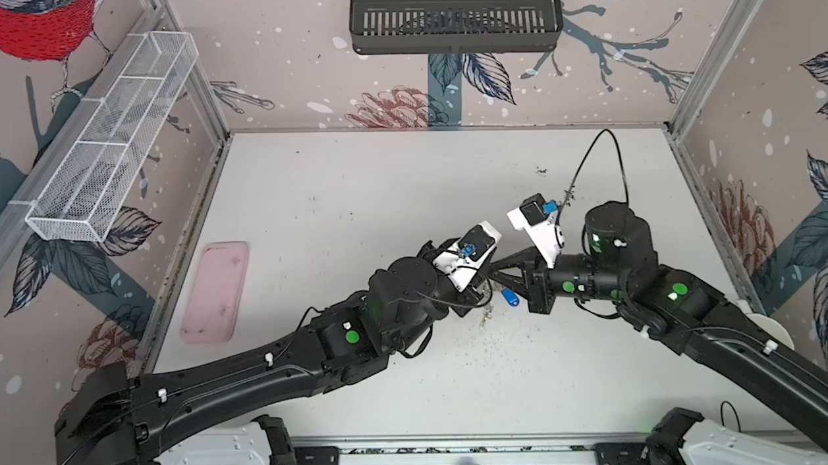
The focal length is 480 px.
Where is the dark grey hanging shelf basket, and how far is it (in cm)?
(386, 18), 97.3 cm
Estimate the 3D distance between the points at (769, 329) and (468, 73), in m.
0.786
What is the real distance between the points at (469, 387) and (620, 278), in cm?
40.9
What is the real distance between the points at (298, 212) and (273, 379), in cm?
63.6
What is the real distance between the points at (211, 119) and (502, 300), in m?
0.855
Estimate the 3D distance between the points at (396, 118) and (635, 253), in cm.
83.7
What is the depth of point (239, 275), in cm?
96.5
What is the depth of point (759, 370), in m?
0.470
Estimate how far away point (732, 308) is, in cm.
51.9
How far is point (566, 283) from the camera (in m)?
0.620
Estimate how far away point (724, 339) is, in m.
0.491
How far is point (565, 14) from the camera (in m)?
1.051
